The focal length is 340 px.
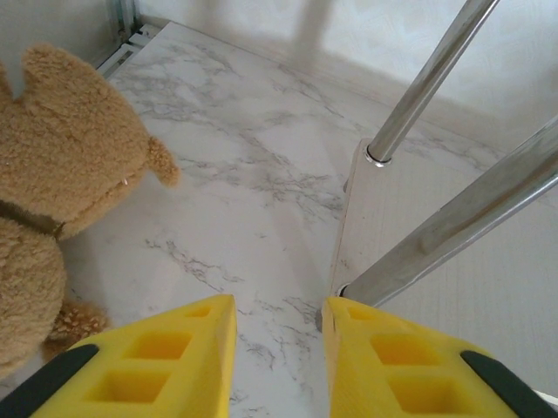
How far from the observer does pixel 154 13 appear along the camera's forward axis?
1.634 ft

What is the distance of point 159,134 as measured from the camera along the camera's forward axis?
386 mm

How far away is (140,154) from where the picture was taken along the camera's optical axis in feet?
0.945

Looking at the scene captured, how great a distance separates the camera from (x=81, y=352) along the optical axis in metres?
0.062

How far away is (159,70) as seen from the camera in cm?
44.0

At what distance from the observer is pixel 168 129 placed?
0.392m

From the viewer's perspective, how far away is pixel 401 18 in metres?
0.403

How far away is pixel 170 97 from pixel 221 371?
0.396 m

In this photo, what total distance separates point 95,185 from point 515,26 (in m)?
0.457

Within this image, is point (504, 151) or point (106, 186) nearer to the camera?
point (106, 186)

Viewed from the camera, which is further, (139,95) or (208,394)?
(139,95)

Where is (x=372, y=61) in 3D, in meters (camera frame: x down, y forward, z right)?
(-0.196, 0.455, 0.127)

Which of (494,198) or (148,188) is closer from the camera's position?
(494,198)

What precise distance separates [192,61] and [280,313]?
0.354 m

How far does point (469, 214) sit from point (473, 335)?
178 millimetres

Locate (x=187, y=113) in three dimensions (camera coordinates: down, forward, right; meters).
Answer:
(-0.113, 0.411, -0.109)

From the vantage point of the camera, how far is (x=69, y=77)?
0.248 metres
